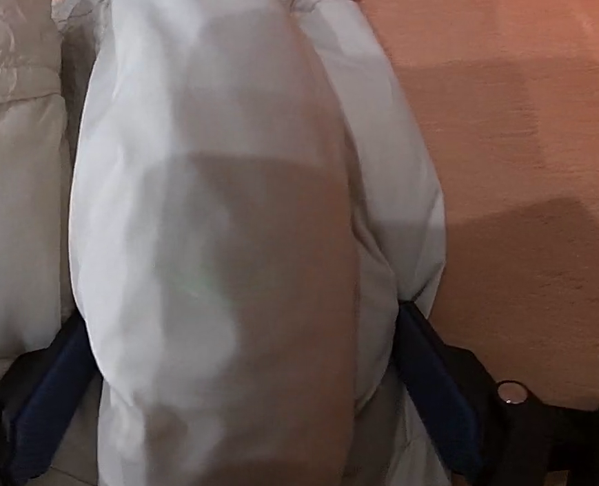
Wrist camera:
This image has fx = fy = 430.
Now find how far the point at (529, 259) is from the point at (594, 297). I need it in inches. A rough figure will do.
I'd say 1 in.
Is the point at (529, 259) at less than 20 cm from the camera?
yep
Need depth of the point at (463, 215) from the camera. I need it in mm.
123 mm.
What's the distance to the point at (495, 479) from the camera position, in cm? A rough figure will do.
I'd estimate 6 cm.
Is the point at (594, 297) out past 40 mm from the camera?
yep
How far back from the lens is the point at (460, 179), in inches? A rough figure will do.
The point at (460, 179) sits about 5 in away.
